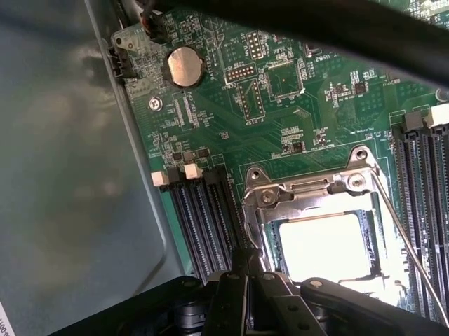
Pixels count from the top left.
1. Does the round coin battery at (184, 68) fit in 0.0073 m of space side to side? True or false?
false
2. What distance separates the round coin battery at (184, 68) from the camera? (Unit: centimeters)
Depth: 14.6 cm.
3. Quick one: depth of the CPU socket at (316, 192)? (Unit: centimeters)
Estimated at 14.5 cm.
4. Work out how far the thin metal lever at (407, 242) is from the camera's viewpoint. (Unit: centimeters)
Roughly 14.4 cm.
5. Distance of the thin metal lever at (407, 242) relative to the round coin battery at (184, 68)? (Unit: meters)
That's roughly 0.150 m.
